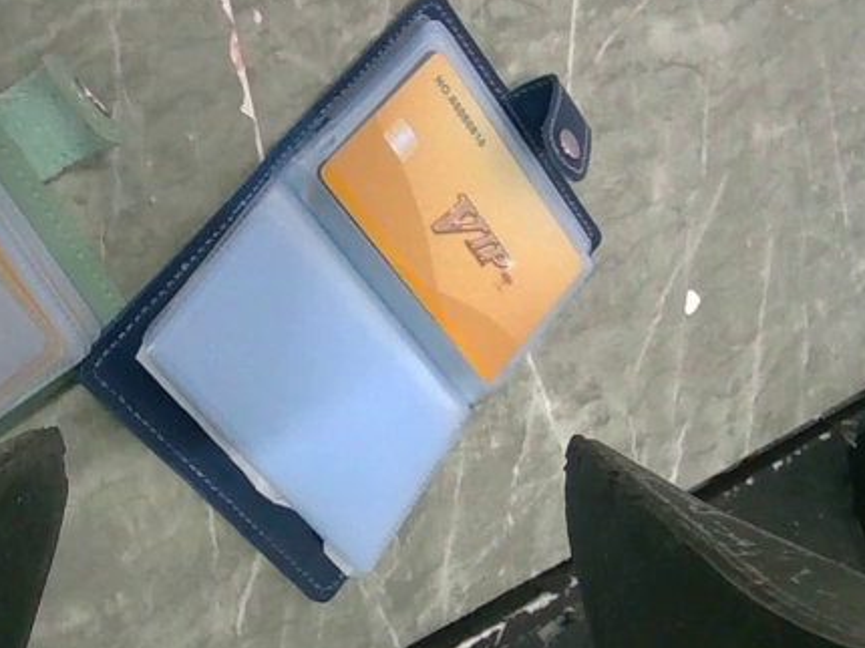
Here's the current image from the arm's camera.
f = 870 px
From one position equally far from both, which of the orange card at (429, 184) or the card holder at (288, 294) would only fit entirely in the frame at a wider zoom?
(A) the orange card
(B) the card holder

B

From one position equally far from both, which of the card holder at (288, 294) or the orange card at (429, 184) would only fit entirely in the frame at a wider zoom?
(A) the card holder
(B) the orange card

A

